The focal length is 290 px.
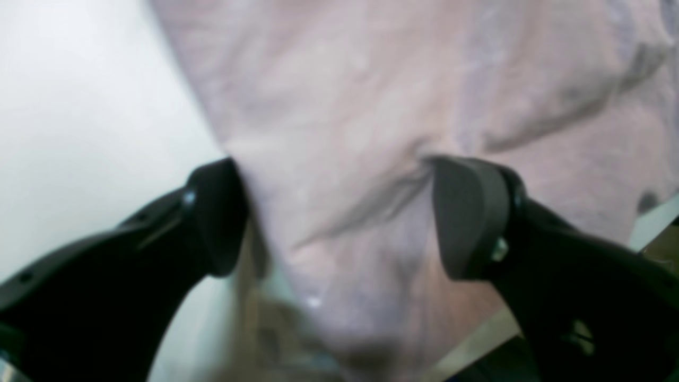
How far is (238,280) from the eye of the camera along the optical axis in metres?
0.115

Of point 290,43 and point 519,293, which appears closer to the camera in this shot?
point 519,293

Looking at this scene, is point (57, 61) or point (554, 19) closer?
point (57, 61)

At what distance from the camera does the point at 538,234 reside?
6.5cm

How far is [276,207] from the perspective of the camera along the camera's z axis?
9.6 cm

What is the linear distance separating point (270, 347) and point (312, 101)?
0.338 feet

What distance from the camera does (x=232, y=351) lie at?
4.69 inches

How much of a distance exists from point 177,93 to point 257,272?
7.3 centimetres

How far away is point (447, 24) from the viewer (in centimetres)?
12.3

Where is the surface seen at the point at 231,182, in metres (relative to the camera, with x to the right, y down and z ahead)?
(-0.035, -0.003, 0.088)

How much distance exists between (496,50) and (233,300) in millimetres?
156

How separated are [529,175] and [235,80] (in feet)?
0.402

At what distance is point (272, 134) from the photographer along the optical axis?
0.106m

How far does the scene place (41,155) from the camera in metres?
0.097

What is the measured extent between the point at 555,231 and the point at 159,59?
0.425 feet

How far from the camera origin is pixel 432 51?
12.3 centimetres

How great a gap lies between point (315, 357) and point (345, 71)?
120mm

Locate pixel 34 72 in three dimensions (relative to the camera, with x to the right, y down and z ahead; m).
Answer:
(-0.103, -0.040, 0.093)

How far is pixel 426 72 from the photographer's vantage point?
4.87 inches

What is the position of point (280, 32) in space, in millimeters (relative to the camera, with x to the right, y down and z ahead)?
(-24, -60, 106)
